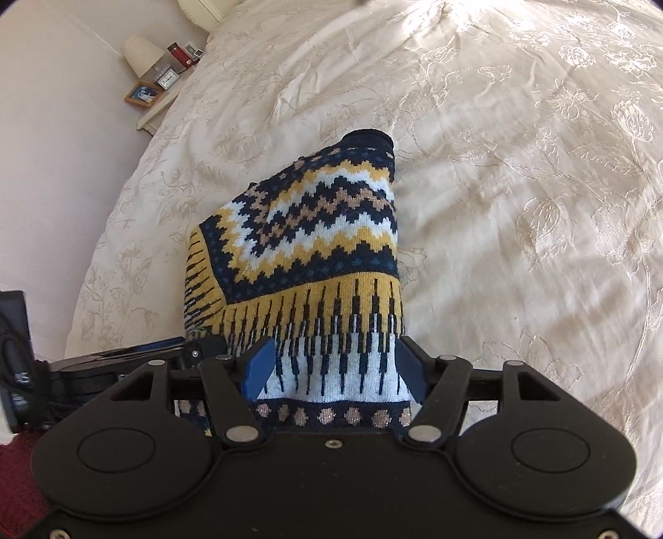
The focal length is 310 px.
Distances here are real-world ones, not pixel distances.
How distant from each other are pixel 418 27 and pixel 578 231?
437 millimetres

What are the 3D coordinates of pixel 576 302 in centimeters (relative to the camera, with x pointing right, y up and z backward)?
(16.5, -2.2, -16.4)

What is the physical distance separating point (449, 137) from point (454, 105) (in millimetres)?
56

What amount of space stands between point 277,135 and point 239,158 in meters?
0.07

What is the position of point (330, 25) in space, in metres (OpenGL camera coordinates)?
(-0.012, 0.538, -0.524)

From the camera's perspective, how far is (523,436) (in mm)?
48

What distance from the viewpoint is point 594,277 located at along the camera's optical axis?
16.2cm

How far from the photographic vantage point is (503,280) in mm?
198

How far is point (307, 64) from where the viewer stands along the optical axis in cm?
48.3

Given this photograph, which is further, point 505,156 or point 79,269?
point 79,269

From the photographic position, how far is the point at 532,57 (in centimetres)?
25.8

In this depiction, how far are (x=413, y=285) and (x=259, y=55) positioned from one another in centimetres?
75.7

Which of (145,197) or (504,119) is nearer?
(504,119)

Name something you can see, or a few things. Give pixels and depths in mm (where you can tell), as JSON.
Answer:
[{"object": "bedspread", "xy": [517, 186], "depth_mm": 220}, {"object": "sweater", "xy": [311, 231]}, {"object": "nightstand", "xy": [157, 108], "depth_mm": 1287}]

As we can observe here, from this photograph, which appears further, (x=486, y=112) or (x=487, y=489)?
(x=486, y=112)

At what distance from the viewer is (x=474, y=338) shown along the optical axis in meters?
0.19

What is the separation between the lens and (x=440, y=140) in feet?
0.91

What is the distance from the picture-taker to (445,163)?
263 mm
